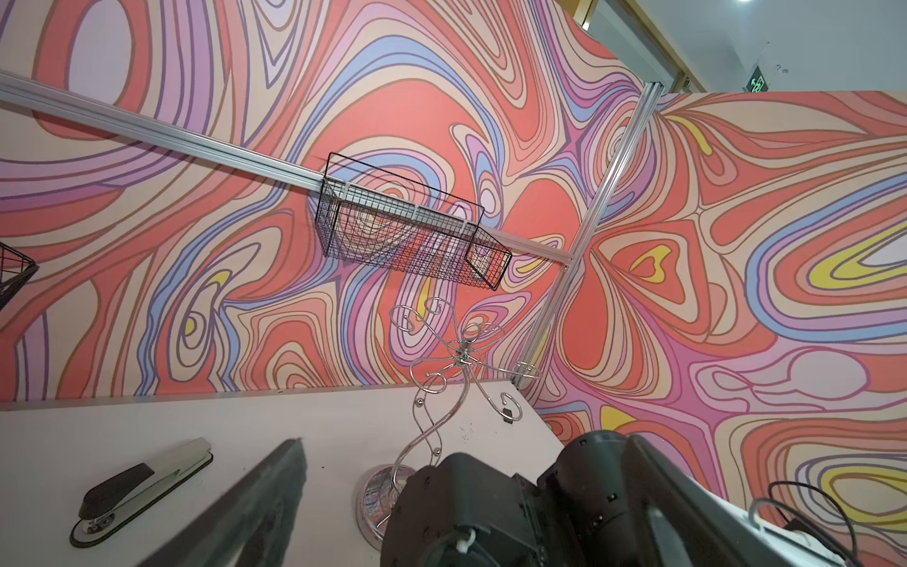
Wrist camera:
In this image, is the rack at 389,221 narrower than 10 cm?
no
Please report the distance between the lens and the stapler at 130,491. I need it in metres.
~0.420 m
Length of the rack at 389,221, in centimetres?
~45.3 cm
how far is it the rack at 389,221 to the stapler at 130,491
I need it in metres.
~0.563 m
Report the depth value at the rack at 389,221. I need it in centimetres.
~71.9 cm
